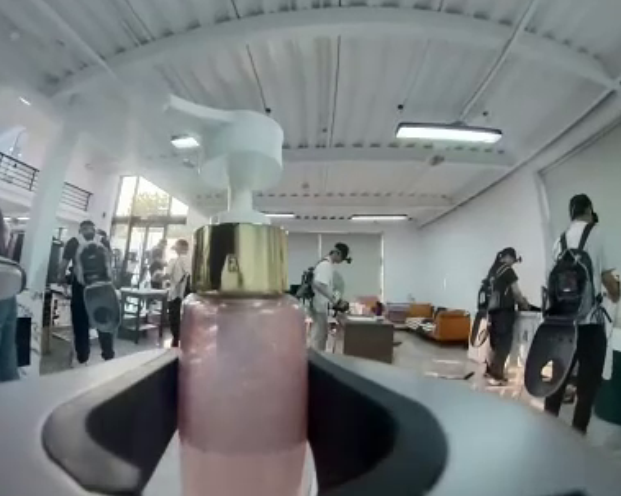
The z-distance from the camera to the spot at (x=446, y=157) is 343.3 cm.
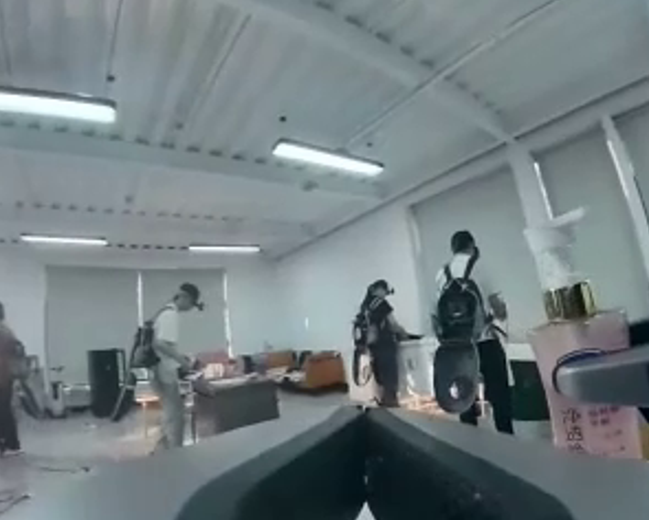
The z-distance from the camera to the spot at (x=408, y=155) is 394.2 cm.
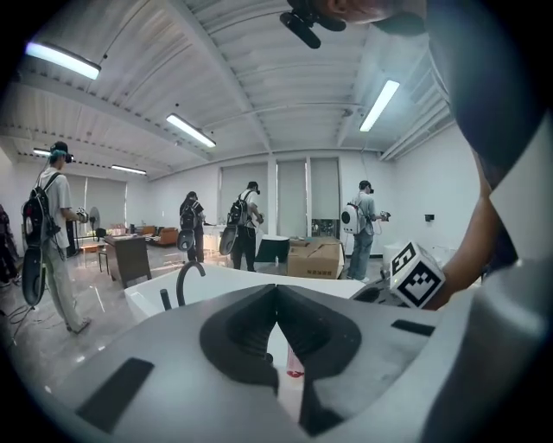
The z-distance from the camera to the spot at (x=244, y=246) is 205.4 cm.
